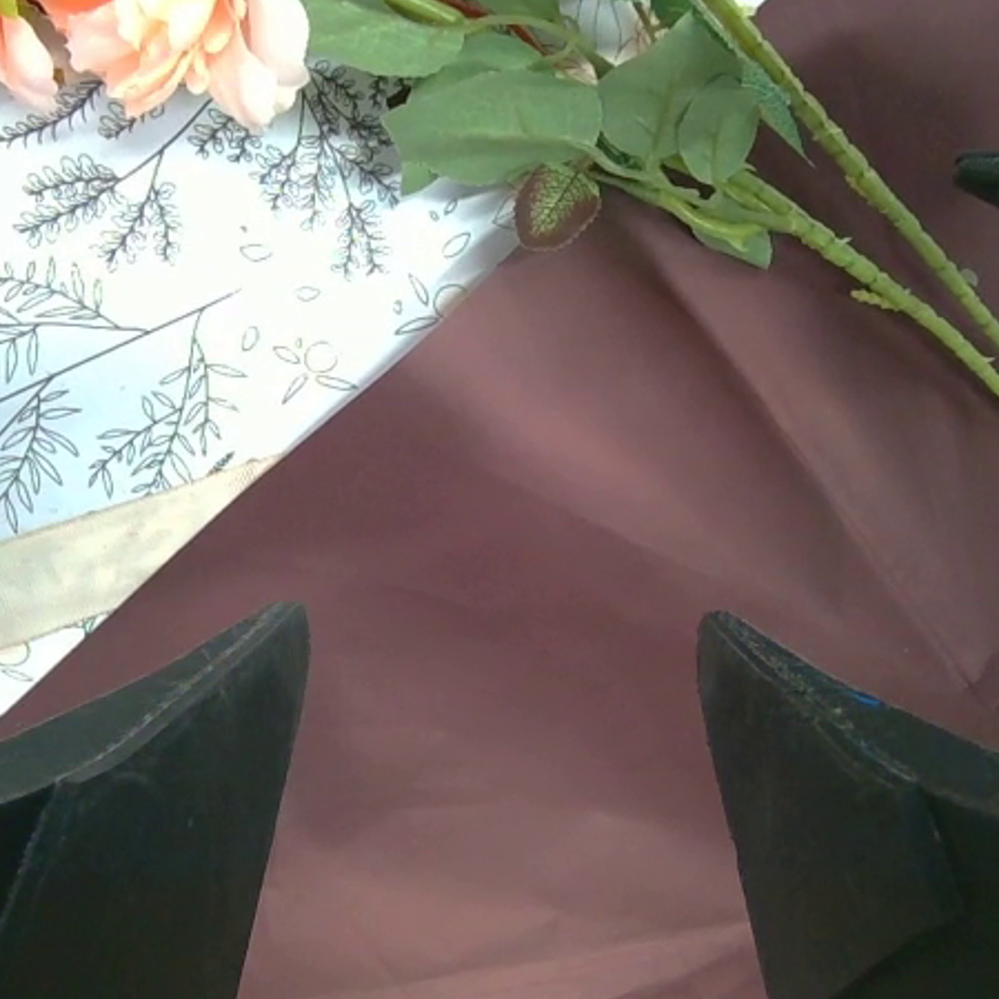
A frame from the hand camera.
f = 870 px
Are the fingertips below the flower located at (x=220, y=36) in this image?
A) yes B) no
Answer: A) yes
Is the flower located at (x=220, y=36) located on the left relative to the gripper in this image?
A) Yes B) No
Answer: A) Yes
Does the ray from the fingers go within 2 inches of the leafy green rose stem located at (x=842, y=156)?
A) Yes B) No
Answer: B) No
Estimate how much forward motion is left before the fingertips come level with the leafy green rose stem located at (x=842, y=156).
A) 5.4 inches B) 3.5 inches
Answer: A) 5.4 inches
